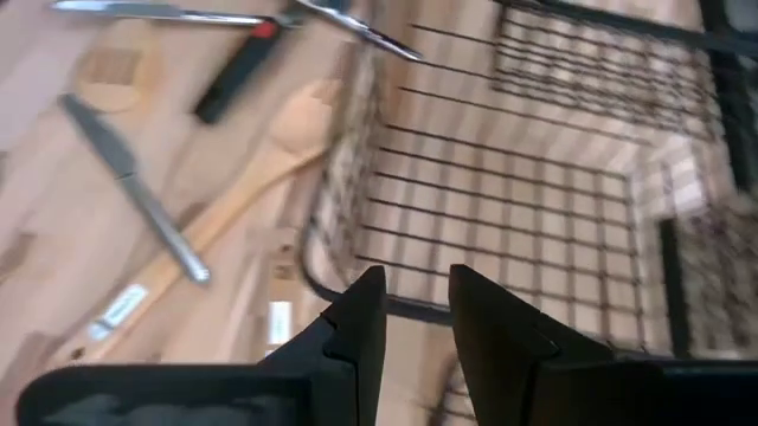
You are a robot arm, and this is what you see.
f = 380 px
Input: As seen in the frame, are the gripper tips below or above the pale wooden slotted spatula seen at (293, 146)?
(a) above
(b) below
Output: (b)
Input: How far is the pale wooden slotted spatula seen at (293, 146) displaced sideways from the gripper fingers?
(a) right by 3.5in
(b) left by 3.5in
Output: (b)
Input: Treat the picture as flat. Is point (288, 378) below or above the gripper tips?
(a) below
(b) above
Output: (a)
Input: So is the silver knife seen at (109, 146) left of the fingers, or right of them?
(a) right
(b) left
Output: (b)
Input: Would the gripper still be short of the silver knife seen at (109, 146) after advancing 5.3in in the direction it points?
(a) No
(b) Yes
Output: (b)
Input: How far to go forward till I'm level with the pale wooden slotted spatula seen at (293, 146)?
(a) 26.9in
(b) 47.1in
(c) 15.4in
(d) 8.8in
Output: (d)
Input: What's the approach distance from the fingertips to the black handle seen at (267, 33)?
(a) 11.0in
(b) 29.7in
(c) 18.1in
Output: (a)
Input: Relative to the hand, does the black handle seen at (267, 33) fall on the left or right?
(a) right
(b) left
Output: (b)
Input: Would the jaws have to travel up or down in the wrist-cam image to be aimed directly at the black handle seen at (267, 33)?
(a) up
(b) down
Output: (a)
